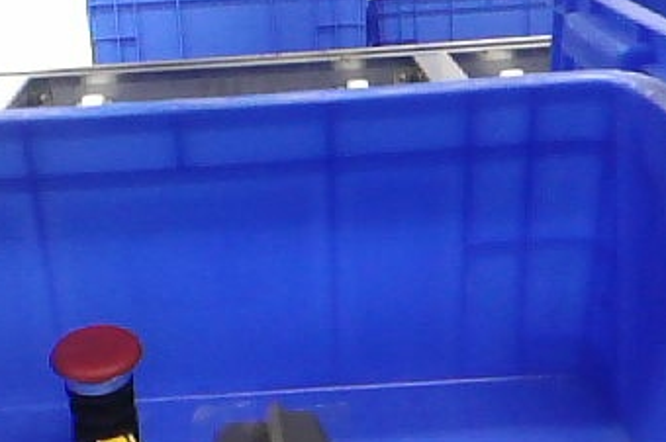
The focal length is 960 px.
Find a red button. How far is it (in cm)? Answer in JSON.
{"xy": [96, 353], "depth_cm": 41.0}
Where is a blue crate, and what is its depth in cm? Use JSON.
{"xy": [171, 20], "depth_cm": 146.3}
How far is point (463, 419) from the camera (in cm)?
47.0
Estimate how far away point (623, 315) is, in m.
0.447
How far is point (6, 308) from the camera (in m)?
0.475
